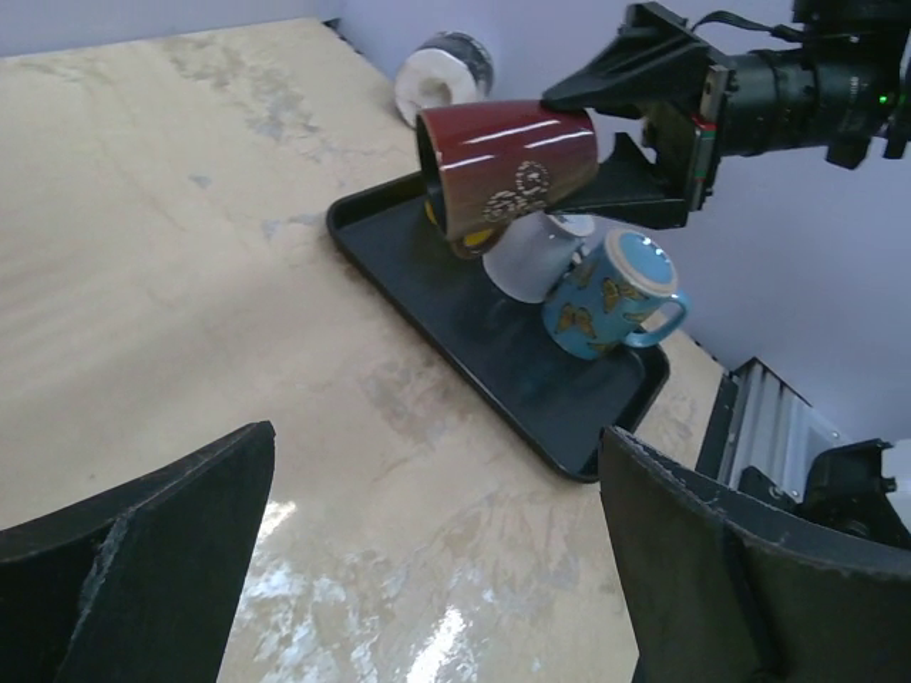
Q: In normalised coordinates running from -1 at the left edge to +1 at the right edge, is the mug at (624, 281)'s horizontal coordinate positive or negative?
A: Positive
Q: If a printed copy of the photo were rotated by 180 degrees once, where would the mug be, left or right?
A: Left
